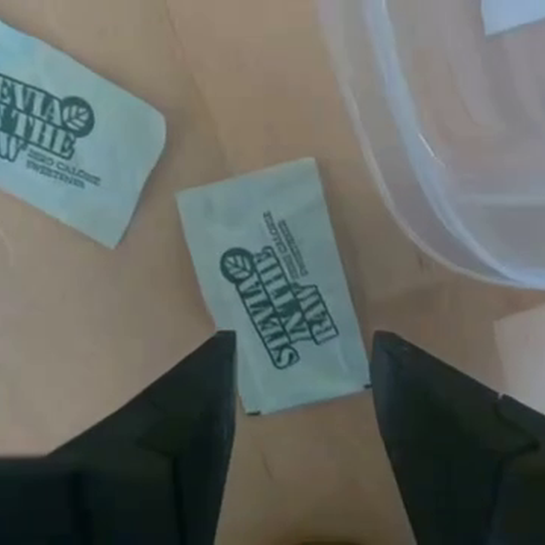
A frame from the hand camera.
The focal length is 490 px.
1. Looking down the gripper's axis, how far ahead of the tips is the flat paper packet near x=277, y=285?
14 mm
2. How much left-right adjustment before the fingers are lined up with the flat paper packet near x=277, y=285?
7 mm left
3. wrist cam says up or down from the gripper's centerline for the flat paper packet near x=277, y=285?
up
